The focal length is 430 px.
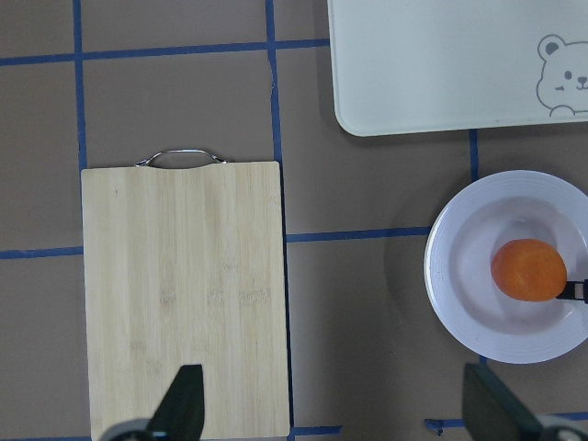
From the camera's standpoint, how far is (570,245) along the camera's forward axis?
0.505 m

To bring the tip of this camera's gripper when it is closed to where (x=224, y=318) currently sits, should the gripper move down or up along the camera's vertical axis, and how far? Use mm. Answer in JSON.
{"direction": "down", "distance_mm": 60}

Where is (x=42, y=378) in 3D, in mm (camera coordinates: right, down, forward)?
(-317, 196, 530)

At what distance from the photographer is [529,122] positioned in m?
0.519

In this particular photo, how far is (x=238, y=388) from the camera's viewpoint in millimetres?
518

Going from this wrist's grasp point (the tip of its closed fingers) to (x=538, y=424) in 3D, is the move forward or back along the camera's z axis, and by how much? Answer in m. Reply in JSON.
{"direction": "back", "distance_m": 0.048}

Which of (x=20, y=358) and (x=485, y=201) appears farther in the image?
(x=20, y=358)

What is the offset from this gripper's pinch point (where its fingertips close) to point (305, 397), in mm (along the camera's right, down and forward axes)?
(-1, 159, 365)

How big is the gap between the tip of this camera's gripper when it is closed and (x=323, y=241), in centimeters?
36.8

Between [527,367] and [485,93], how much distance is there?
13.46 inches

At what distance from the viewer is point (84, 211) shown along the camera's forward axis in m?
0.524

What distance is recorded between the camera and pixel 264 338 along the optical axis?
519 mm

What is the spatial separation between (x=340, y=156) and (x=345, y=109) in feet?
0.188

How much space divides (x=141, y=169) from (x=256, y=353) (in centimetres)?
26.6

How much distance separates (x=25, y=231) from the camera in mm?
529

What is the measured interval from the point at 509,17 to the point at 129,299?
0.579 meters

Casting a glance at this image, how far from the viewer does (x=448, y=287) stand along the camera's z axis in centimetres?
49.7

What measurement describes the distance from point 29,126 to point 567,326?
27.26 inches

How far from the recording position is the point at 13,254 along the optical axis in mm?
530

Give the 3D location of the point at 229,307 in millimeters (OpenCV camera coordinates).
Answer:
(-82, 104, 519)

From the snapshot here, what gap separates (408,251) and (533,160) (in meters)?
0.190

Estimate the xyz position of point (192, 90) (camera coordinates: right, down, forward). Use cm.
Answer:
(-12.9, -16.3, 52.7)

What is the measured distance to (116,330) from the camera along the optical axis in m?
0.522

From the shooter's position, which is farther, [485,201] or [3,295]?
[3,295]
